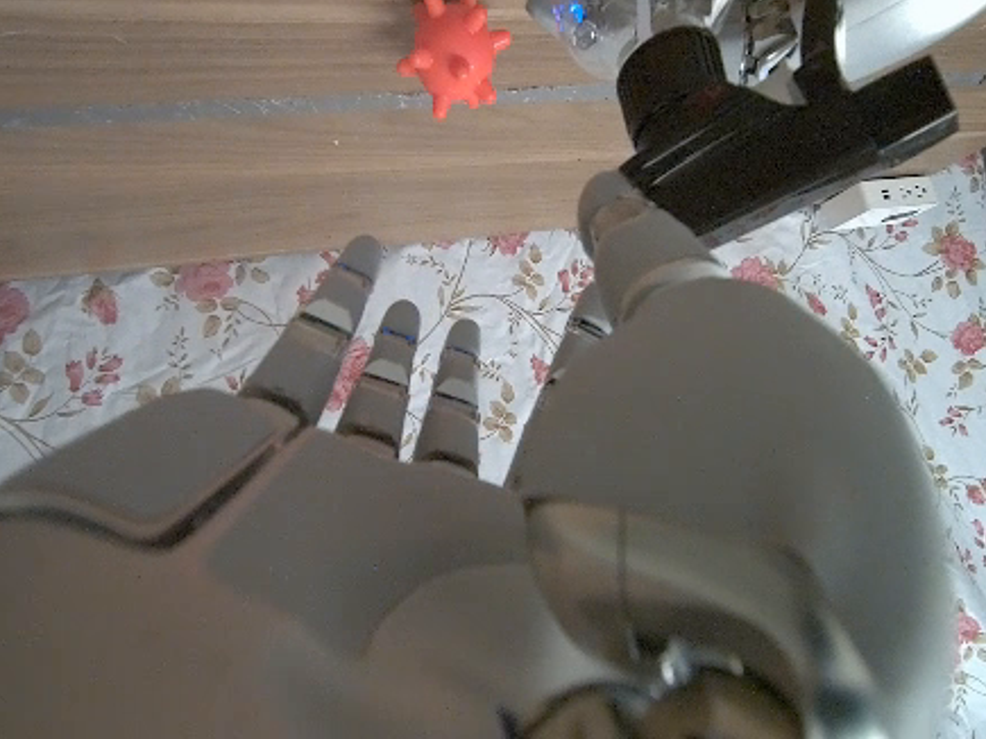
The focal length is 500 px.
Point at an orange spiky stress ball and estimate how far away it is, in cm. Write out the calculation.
Position in the image: (449, 48)
Edges: (414, 43), (496, 62)
Size in pixels = sqrt((496 - 414)^2 + (62 - 43)^2) = 84 px
Physical size: about 4.9 cm
Distance = focal length * physical size / size in pixels = 500 * 4.9 / 84 = 29.2 cm
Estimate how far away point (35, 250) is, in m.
0.485
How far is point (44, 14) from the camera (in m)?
0.270
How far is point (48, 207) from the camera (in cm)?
42.9
